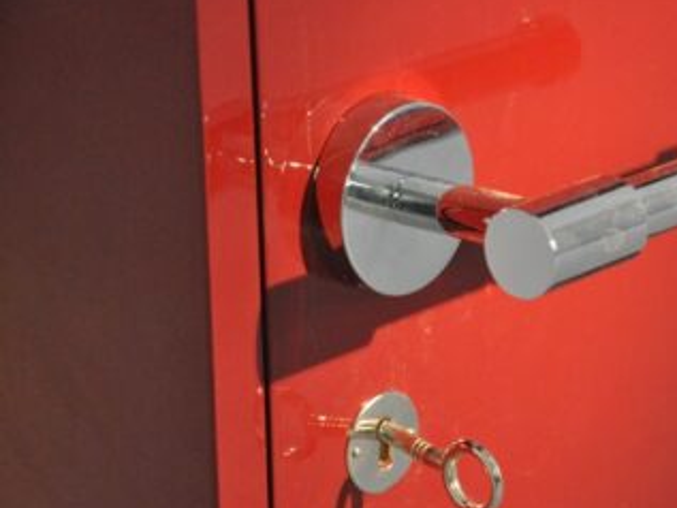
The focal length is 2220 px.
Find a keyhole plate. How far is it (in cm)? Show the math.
Location: (372, 449)
Endpoints: (366, 491), (396, 391)
Span in pixels = sqrt((396 - 366)**2 + (491 - 391)**2) = 104 px
Actual span ~ 2.8 cm
Depth = focal length * actual span / span in pixels = 2220 * 2.8 / 104 = 59.8 cm
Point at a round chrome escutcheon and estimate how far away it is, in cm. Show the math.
Location: (391, 191)
Endpoints: (385, 293), (396, 97)
Span in pixels = sqrt((396 - 385)**2 + (293 - 97)**2) = 196 px
Actual span ~ 5.0 cm
Depth = focal length * actual span / span in pixels = 2220 * 5.0 / 196 = 56.6 cm
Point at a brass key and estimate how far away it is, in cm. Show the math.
Location: (408, 442)
Endpoints: (353, 427), (502, 494)
Span in pixels = sqrt((502 - 353)**2 + (494 - 427)**2) = 163 px
Actual span ~ 4.4 cm
Depth = focal length * actual span / span in pixels = 2220 * 4.4 / 163 = 59.9 cm
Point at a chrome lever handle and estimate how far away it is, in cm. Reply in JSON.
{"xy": [573, 225], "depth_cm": 53.1}
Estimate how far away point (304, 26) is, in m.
0.55
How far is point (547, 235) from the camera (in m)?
0.53
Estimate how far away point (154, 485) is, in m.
0.61
